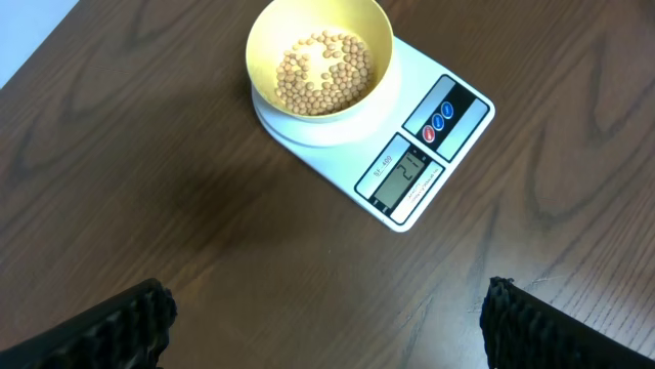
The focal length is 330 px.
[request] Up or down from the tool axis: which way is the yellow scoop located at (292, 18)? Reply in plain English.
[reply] For pointing at the yellow scoop located at (292, 18), the required vertical shift in the gripper's own frame is up.
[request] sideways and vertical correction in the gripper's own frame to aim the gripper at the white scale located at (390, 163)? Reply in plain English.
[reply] The sideways and vertical offset from the gripper's axis to the white scale located at (390, 163) is 5.5 centimetres right and 4.3 centimetres down.
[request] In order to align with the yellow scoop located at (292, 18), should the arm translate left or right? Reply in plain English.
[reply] For alignment with the yellow scoop, the direction of travel is left.
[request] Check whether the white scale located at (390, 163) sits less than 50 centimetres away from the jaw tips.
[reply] Yes.
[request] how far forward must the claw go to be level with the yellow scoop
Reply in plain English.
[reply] For the fingertips to be even with the yellow scoop, the arm must advance 25.7 centimetres.
